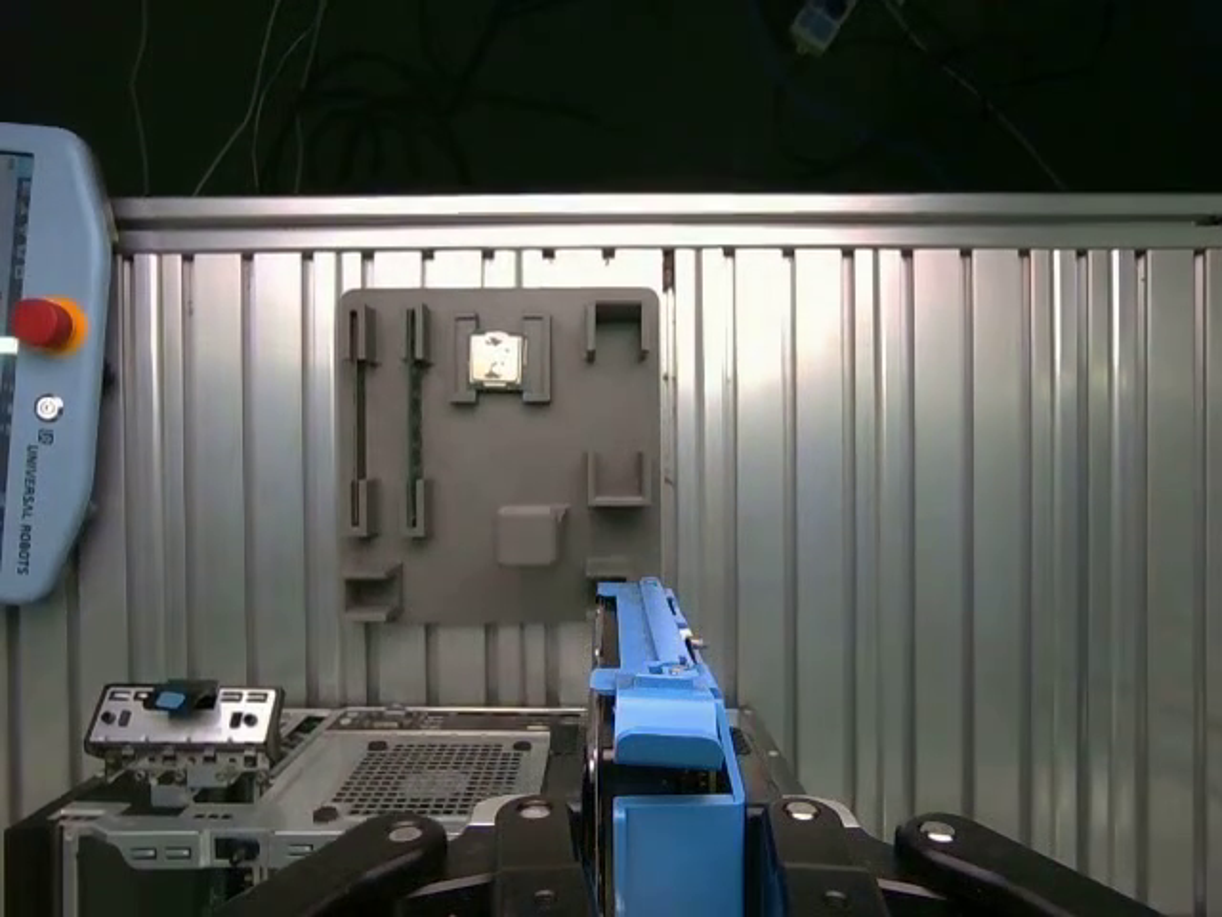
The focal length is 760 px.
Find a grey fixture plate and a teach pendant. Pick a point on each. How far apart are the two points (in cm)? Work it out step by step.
Grey fixture plate: at (501, 459), depth ~ 49.1 cm
Teach pendant: at (41, 363), depth ~ 46.0 cm
Difference in the image plane ~ 28.6 cm
Depth difference = 49.1 - 46.0 = 3.1 cm
Total distance = sqrt(difference in the image plane**2 + depth difference**2) = sqrt(28.6**2 + 3.1**2) = 28.8 cm
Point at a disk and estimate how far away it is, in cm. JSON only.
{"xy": [650, 696], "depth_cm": 13.4}
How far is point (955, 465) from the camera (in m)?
0.506
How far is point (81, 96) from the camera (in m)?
1.334
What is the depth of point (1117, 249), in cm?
50.6
